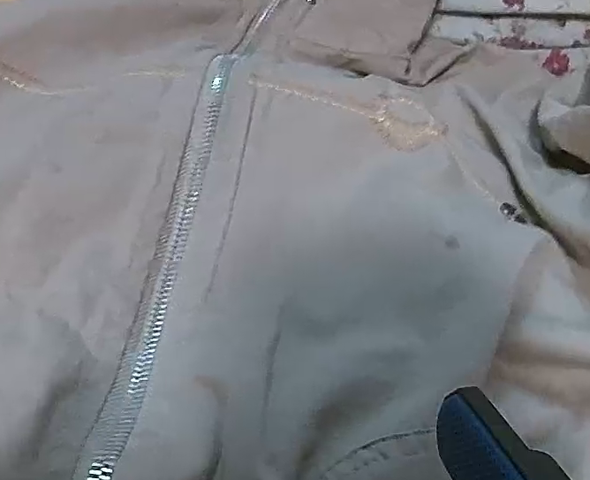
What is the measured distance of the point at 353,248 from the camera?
188 mm

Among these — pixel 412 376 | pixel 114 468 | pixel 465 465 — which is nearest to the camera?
pixel 465 465

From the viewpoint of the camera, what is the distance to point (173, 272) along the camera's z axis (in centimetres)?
18.4

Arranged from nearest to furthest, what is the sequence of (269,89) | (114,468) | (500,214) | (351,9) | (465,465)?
(465,465), (114,468), (500,214), (269,89), (351,9)

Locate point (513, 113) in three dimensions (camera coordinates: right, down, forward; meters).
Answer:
(0.122, -0.067, 0.276)

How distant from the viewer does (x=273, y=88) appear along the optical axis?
0.24m

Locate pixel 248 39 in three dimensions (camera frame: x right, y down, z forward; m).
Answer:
(-0.024, -0.116, 0.300)

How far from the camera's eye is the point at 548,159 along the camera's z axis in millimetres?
246

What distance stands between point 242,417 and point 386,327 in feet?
0.16

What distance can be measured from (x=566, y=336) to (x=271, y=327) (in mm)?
103

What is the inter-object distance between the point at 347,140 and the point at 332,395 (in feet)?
0.39

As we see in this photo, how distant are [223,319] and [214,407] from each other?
0.03 m

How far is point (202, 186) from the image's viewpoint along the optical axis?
20.5 centimetres

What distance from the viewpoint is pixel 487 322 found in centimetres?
15.0

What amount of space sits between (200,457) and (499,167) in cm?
18.5

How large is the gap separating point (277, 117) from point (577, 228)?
0.13 metres

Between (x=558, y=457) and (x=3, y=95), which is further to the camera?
(x=3, y=95)

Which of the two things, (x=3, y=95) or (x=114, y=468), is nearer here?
(x=114, y=468)

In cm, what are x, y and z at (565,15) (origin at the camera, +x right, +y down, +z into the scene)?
(21.0, -16.4, 35.0)

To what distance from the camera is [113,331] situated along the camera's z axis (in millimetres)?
165

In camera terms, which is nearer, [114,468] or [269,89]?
[114,468]

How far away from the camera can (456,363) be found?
14.5 cm

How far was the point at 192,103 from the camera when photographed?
222 mm
